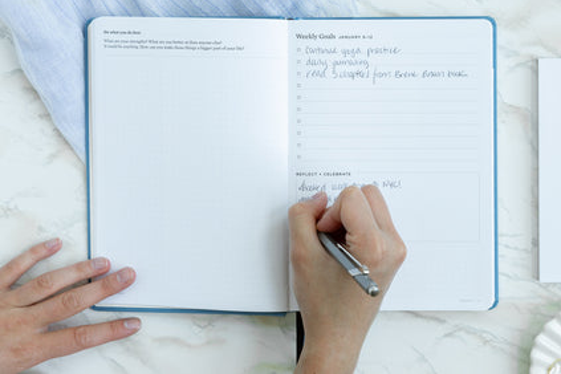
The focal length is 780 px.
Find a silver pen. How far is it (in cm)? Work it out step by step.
Location: (349, 264)
Endpoints: (318, 232), (377, 295)
Span in the image = sqrt((377 - 318)^2 + (295 - 232)^2) = 86 px
Actual span: about 5.8 cm
Distance = focal length * actual span / span in the image = 780 * 5.8 / 86 = 52.6 cm
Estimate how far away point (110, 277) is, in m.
0.600
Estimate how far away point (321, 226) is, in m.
0.573
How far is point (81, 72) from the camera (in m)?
0.607
